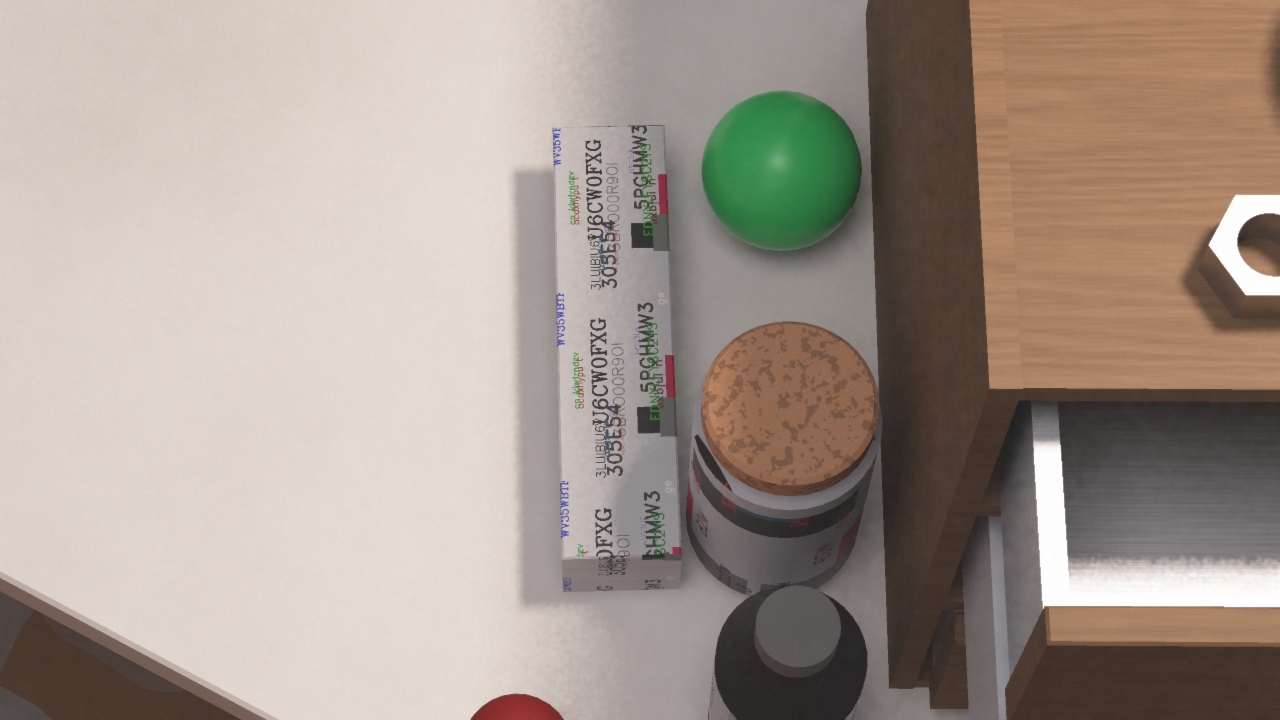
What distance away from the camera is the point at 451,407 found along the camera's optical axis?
1.115m

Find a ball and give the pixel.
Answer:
[781, 170]

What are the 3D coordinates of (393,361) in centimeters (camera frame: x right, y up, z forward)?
(-10.3, -0.1, 112.3)

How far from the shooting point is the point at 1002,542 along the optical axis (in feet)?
2.860

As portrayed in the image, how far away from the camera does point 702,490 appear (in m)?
1.015

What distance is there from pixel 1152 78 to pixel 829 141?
0.282m

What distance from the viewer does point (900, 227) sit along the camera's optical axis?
1037 mm

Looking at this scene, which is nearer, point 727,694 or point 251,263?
point 727,694

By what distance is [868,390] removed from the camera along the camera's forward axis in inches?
38.52

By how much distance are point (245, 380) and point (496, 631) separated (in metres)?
0.152

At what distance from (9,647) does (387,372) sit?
0.745 m

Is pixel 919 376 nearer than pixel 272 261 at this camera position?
Yes

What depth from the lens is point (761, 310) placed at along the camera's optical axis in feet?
3.719

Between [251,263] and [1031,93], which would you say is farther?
[251,263]

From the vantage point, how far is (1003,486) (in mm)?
870

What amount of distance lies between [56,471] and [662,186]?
27.4 cm

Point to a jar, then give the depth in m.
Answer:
(781,457), 0.968 m

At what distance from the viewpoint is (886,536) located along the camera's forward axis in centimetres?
108.4

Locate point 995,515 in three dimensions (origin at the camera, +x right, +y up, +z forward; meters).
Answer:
(0.117, -0.051, 0.885)
